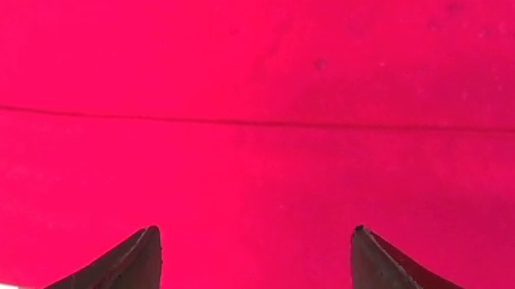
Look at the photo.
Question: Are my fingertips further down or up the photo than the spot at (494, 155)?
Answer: In the photo, the fingertips appear further down.

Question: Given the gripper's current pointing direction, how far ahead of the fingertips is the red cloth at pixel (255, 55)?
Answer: 125 mm along the approach axis.

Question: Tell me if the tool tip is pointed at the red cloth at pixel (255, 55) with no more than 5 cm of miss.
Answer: yes

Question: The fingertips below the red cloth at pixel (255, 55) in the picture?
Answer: Yes.

